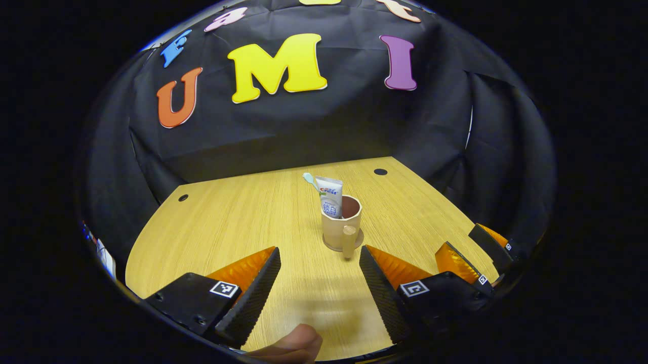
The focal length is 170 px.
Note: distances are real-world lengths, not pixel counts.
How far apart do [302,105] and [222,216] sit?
0.492 metres

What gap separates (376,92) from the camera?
483mm

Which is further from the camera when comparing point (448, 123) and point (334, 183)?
point (448, 123)

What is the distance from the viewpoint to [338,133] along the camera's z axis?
574 millimetres

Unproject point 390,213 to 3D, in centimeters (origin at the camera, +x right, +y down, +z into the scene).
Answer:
(18.4, 8.1, 40.3)

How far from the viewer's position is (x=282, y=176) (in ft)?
2.004

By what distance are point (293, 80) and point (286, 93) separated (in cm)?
5.6

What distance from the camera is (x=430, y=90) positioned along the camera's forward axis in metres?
0.419

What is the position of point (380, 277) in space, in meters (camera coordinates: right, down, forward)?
(0.039, 0.067, 0.086)

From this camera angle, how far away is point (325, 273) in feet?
0.887

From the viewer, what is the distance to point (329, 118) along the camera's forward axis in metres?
0.532

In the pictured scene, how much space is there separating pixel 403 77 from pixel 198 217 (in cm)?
94.5

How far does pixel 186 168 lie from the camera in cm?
53.2

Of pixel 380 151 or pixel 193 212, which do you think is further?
pixel 380 151

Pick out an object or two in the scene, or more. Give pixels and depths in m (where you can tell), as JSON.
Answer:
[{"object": "tan cup", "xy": [340, 225], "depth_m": 0.271}, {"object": "desktop", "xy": [228, 222], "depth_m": 0.404}, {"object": "white toothpaste tube", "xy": [331, 198]}, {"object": "round coaster", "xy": [360, 238]}]

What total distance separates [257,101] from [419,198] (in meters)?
0.641

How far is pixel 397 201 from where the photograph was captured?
1.445 feet

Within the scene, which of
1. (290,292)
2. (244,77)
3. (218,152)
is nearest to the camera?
(290,292)
